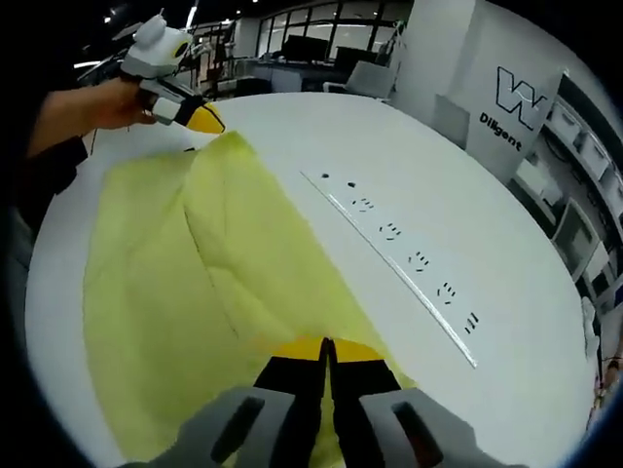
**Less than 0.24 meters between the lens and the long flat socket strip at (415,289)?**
yes

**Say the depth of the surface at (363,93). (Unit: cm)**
155.3 centimeters

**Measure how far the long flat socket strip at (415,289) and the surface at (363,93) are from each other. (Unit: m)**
2.057 meters

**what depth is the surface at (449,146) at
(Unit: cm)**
49.3 centimeters

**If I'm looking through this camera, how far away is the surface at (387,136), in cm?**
38.7 centimeters

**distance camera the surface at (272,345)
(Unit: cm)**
11.5 centimeters

